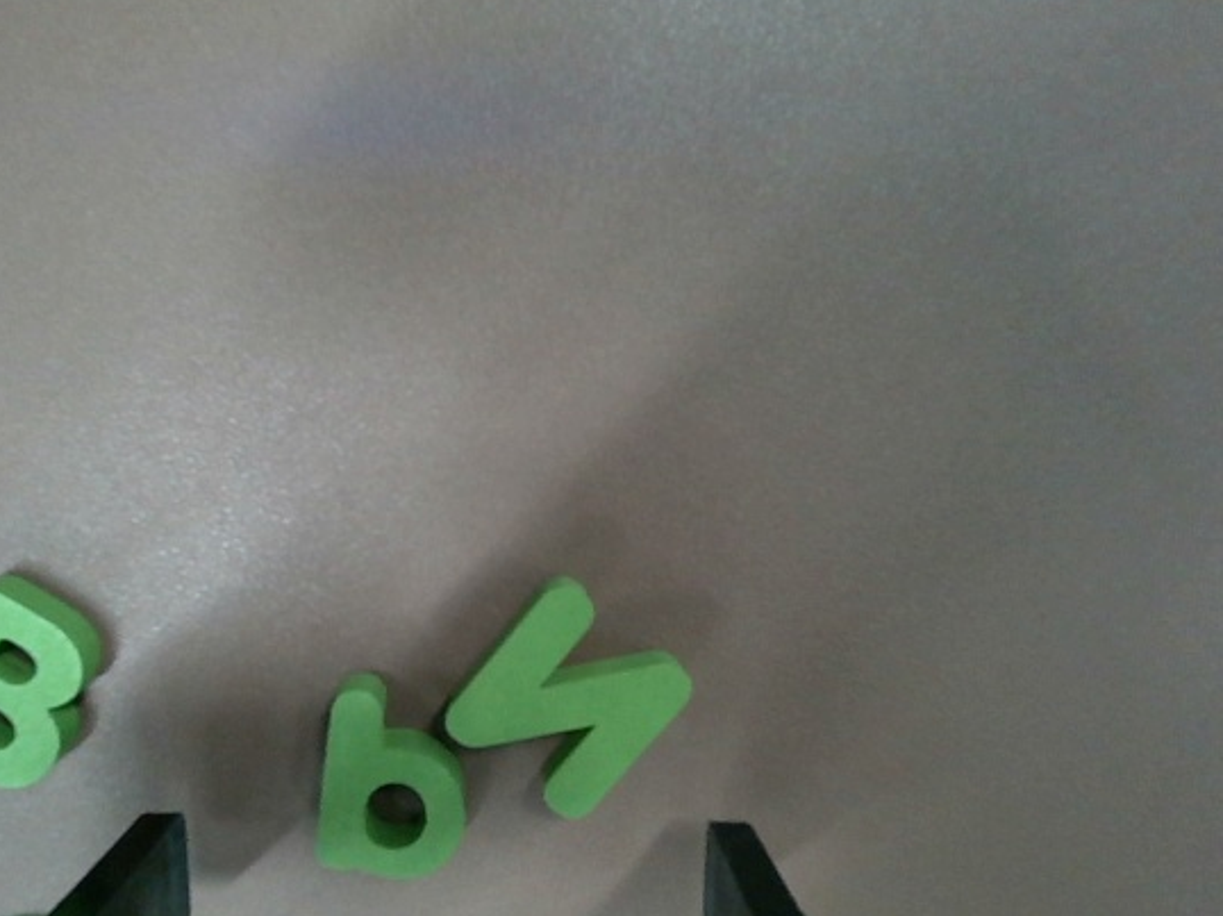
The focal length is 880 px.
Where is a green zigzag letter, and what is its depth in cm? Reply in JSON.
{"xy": [614, 703], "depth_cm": 14.2}
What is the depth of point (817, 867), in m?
0.157
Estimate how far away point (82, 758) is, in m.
0.151
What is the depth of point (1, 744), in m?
0.143
